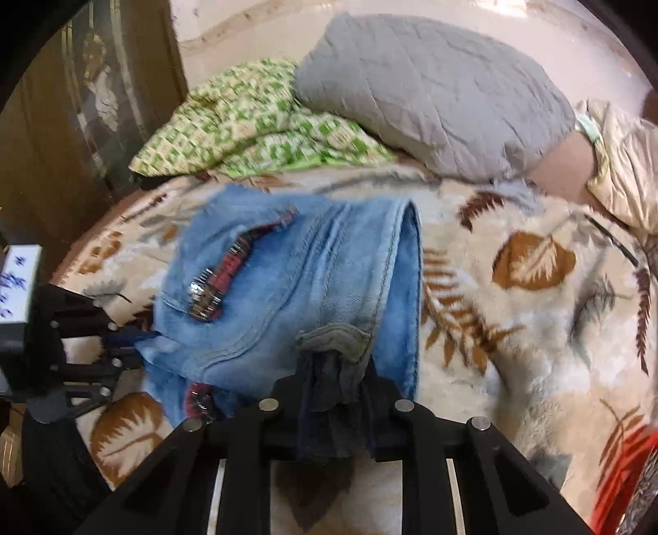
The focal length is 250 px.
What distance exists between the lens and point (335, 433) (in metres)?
0.111

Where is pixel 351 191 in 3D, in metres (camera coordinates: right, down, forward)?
(0.027, -0.145, 0.356)

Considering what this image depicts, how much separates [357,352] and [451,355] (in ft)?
0.374

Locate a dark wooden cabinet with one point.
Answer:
(82, 103)

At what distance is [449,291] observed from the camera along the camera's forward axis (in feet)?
0.724

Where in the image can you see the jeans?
[296,288]

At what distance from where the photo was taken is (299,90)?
17.27 inches

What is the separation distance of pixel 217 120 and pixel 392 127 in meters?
0.413

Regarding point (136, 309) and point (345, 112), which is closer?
point (136, 309)

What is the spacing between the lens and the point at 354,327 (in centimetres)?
11.4

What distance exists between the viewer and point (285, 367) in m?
0.118

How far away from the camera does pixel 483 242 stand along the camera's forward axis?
26.0 centimetres

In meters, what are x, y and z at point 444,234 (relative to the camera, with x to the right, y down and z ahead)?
(0.133, -0.066, 0.276)

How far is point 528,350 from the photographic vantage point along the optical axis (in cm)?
13.3

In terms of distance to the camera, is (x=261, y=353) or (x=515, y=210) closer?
(x=261, y=353)

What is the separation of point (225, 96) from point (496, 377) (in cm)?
78.9

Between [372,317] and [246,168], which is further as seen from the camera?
[246,168]

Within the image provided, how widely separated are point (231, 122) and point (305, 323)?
496mm

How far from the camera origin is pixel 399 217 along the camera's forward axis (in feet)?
0.510
